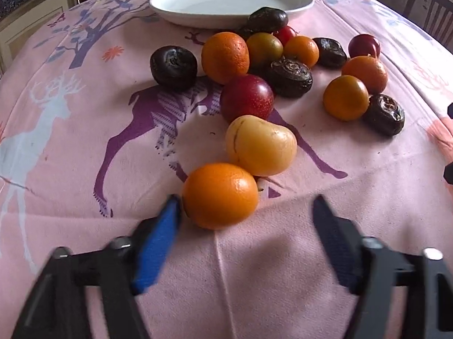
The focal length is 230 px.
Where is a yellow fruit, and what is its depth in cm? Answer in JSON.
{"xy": [260, 146], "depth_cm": 12.2}
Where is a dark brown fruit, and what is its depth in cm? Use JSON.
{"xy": [384, 116], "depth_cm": 16.0}
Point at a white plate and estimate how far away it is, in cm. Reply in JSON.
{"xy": [215, 2], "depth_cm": 33.0}
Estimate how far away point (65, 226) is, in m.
0.112
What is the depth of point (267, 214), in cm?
13.0
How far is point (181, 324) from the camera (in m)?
0.086
